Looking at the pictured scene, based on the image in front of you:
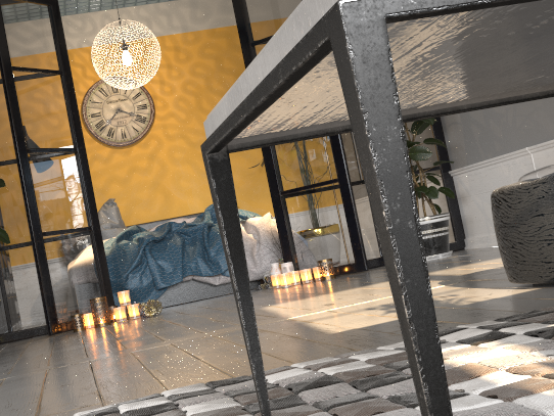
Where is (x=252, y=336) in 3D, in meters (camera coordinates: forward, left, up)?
(1.38, 0.04, -0.20)

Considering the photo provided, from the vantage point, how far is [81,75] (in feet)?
29.4

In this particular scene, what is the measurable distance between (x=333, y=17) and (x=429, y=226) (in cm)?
560

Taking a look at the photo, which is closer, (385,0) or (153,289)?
(385,0)

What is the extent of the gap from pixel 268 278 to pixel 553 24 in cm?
580

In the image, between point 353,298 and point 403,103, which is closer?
point 403,103

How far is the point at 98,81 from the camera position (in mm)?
8955

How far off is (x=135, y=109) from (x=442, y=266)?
15.3ft

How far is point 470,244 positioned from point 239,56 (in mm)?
3652

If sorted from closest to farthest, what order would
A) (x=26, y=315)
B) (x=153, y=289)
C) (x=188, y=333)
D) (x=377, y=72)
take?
(x=377, y=72) < (x=188, y=333) < (x=26, y=315) < (x=153, y=289)

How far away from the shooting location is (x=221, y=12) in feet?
30.7

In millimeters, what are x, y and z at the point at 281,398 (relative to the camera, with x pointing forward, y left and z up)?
(1615, -8, -338)

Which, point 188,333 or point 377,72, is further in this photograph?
point 188,333

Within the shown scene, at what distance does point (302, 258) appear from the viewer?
648cm

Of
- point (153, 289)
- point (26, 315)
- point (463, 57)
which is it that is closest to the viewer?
point (463, 57)

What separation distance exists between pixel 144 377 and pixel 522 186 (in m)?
1.32

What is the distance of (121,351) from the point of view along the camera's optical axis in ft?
11.7

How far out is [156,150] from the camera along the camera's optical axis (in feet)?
29.7

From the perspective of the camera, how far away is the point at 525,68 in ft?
4.02

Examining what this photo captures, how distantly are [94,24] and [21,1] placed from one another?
305 cm

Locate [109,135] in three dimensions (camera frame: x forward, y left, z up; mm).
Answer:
(8926, 1666, 723)

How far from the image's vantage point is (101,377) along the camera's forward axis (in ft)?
8.94

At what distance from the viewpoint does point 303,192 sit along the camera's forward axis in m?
6.44
